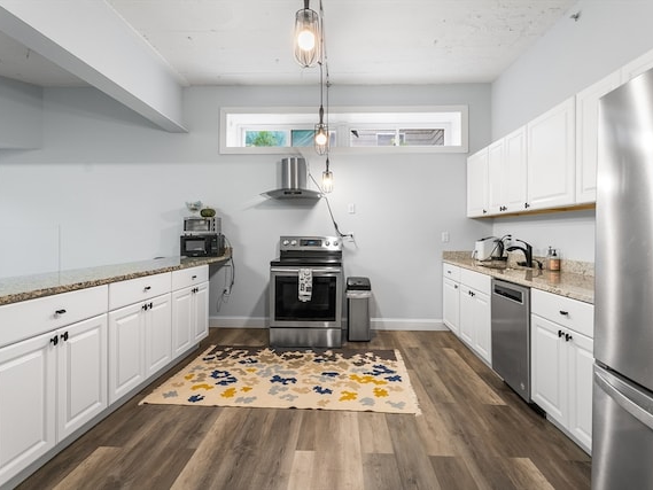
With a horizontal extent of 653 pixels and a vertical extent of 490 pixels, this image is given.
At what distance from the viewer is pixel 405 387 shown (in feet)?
7.96

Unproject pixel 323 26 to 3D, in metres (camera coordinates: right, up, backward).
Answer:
(-0.02, 1.78, -2.72)

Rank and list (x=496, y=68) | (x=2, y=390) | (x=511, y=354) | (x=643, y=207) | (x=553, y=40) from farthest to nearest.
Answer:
(x=496, y=68)
(x=553, y=40)
(x=511, y=354)
(x=2, y=390)
(x=643, y=207)

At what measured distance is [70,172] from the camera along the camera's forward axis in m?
4.08

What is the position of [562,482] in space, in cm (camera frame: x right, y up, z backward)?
(107, -108, -147)

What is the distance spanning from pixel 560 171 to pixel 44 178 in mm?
5323

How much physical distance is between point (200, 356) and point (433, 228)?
9.35ft

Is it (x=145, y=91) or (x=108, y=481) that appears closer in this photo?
(x=108, y=481)

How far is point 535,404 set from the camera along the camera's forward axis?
2099 millimetres

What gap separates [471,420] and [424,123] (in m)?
3.31

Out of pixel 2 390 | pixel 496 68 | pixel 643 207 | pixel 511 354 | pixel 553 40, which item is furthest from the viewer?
pixel 496 68

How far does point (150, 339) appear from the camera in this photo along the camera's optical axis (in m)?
2.41

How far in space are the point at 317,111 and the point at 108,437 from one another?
356 cm

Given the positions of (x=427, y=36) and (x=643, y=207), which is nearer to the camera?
(x=643, y=207)

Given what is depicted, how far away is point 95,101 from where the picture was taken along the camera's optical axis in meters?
4.05

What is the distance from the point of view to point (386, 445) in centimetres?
176

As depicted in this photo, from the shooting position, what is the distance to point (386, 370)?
275 cm

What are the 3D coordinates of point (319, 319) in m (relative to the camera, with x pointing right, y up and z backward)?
(-0.06, -0.75, -3.32)

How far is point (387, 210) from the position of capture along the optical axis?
3.96 m

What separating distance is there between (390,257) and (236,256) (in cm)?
185

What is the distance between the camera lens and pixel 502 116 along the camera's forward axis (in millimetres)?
3634

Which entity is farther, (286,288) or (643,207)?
(286,288)

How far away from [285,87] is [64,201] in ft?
9.75
